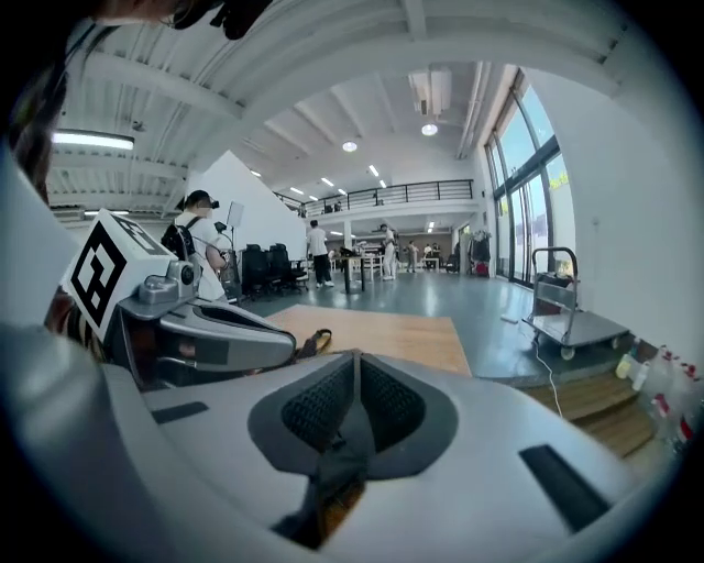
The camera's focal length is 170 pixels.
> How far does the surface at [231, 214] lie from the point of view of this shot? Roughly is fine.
2.3 meters
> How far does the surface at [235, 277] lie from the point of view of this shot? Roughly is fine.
2.8 meters
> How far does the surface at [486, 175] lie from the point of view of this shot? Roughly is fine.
4.0 meters
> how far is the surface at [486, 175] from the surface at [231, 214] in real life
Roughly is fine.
6.8 meters
